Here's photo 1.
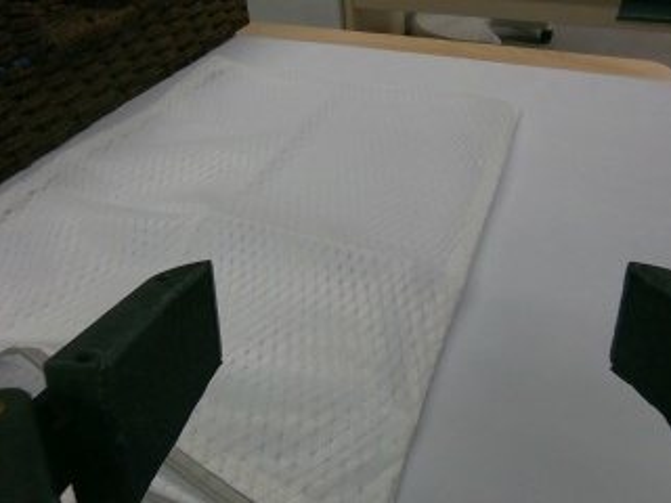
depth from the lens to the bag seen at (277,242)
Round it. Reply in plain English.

Roughly 25 centimetres from the viewpoint.

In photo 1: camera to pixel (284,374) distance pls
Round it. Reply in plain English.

Approximately 19 centimetres.

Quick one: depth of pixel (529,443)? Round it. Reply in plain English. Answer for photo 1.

16 centimetres.

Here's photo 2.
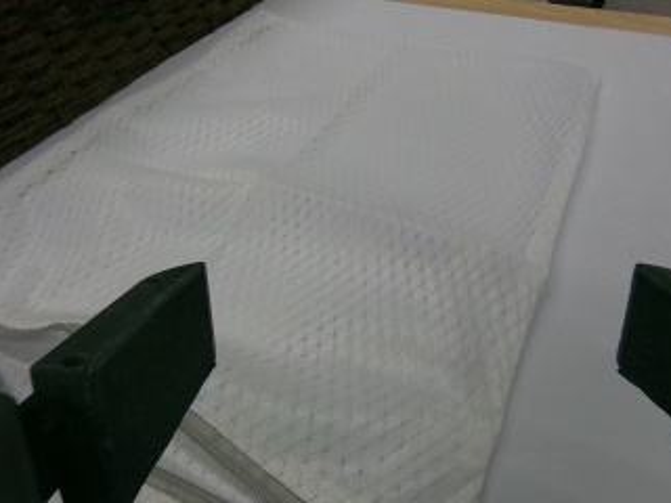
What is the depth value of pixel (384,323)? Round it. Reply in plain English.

I'd estimate 18 centimetres.

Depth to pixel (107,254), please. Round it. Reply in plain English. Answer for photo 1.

Approximately 26 centimetres.

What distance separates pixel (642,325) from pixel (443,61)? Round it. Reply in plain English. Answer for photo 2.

Roughly 28 centimetres in a straight line.

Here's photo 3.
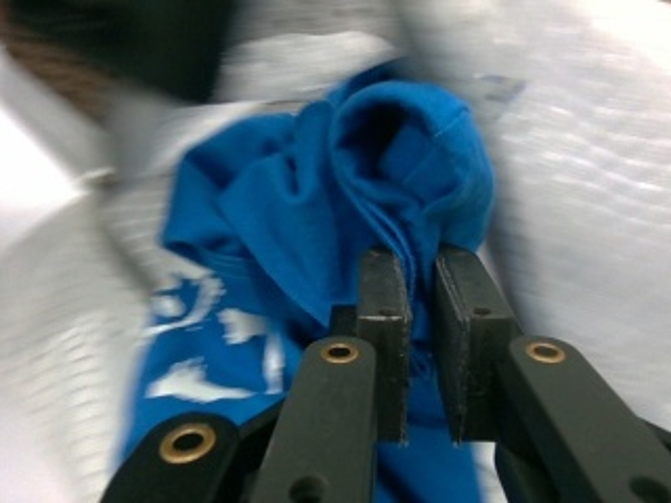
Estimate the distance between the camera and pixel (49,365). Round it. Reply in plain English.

I'd say 18 centimetres.

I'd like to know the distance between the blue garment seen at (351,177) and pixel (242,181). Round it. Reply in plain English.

Looks like 5 centimetres.

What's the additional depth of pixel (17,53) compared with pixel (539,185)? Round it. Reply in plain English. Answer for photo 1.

Just about 4 centimetres.

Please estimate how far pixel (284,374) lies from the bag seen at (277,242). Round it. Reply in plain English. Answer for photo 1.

Around 8 centimetres.

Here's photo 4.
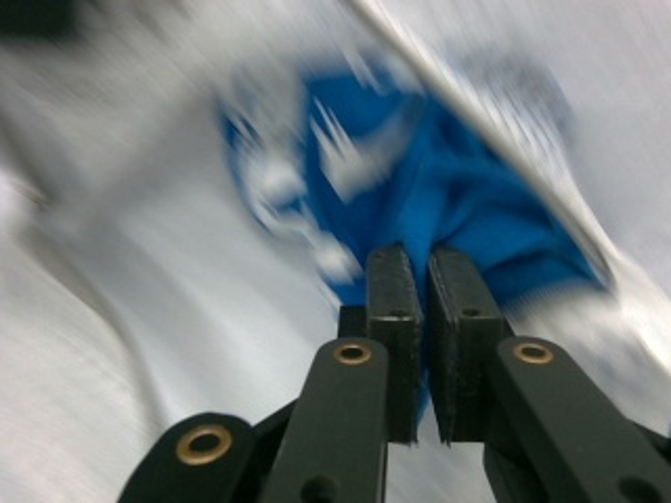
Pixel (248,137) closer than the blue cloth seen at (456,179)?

no

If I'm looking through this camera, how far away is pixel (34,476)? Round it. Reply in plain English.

Roughly 13 centimetres.

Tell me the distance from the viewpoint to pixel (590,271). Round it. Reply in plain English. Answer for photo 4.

Somewhere near 12 centimetres.

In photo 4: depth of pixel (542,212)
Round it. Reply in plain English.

It's about 13 centimetres away.

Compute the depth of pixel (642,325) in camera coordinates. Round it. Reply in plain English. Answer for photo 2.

It's roughly 8 centimetres from the lens.

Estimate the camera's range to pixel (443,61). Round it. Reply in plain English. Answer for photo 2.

The depth is 32 centimetres.

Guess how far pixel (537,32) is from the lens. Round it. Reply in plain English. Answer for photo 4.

21 centimetres from the camera.

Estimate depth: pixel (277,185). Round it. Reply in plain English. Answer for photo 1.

Roughly 29 centimetres.

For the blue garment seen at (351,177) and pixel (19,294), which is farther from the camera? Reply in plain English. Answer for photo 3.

Probably pixel (19,294).

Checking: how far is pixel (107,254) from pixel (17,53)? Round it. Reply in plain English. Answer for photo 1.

Looks like 16 centimetres.

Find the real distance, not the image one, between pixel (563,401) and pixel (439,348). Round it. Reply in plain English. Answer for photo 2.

Approximately 5 centimetres.

